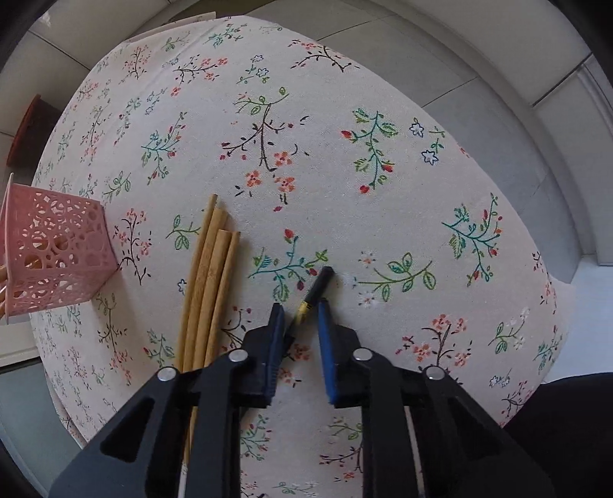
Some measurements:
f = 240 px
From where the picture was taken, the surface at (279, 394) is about 12.3cm away.
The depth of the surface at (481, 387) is 10.5cm.
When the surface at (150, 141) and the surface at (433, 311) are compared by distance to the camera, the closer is the surface at (433, 311).
